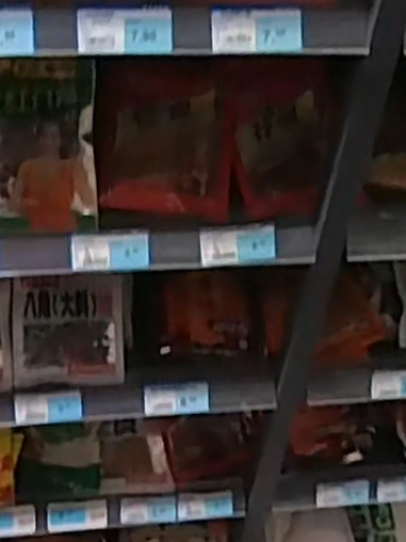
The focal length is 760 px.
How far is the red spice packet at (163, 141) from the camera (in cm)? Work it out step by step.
Endpoints: (162, 60), (162, 217)
True span ≈ 16.7 cm
Apparent span = 217 − 60 = 157 px
Depth = focal length × true span ÷ apparent span = 760 × 16.7 ÷ 157 = 80.8 cm
